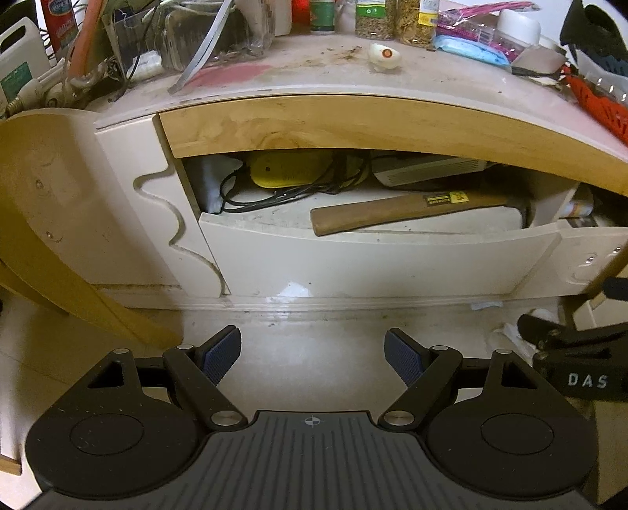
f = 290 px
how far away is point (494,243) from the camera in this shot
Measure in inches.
11.7
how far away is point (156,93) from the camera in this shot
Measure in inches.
7.7
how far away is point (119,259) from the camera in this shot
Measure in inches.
14.1
